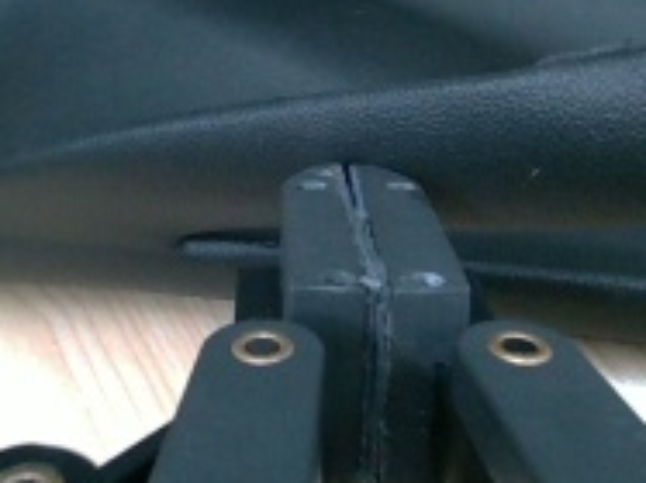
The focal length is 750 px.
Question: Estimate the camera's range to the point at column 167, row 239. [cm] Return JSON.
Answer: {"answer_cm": 12.6}

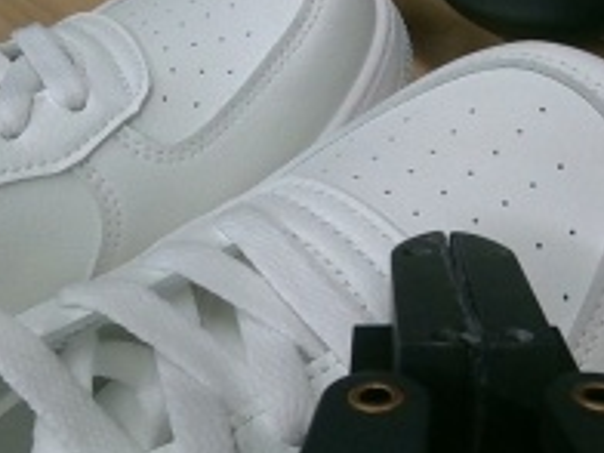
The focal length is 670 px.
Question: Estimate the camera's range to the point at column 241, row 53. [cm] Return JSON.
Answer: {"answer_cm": 17.9}

